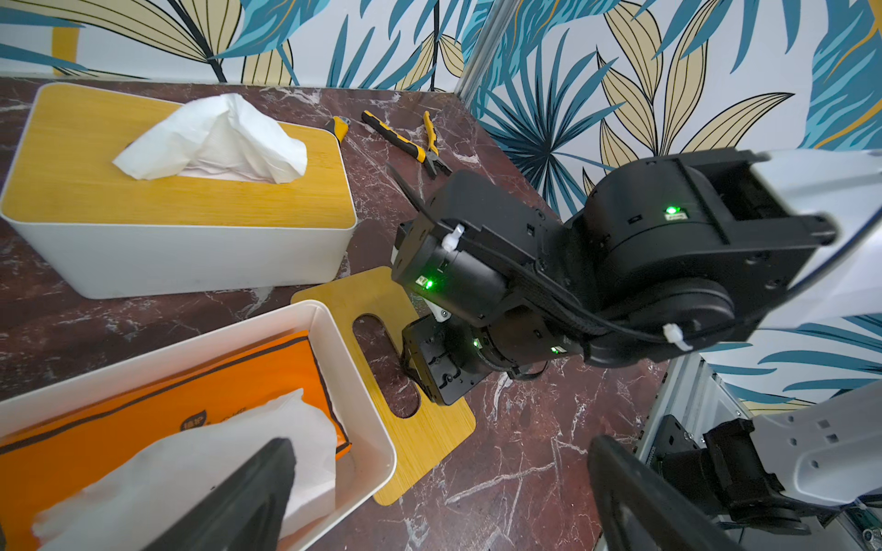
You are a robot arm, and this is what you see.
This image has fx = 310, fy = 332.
Question: wrist view, how much up or down to line the jaws with the tissue box at (176, 234) in cm? Reply in plain English.
Answer: A correction of 1.3 cm up.

Question: fingers to the orange pack how far
Use cm. Reply in plain English.
Answer: 16.2 cm from the fingertips.

Question: What's the depth to the tissue box at (176, 234) in cm? Reply in plain English.
Answer: Approximately 21.9 cm.

Question: Compared with the jaws, is the tissue box at (176, 234) on the left or the right? Reply in plain English.
Answer: I'd say left.

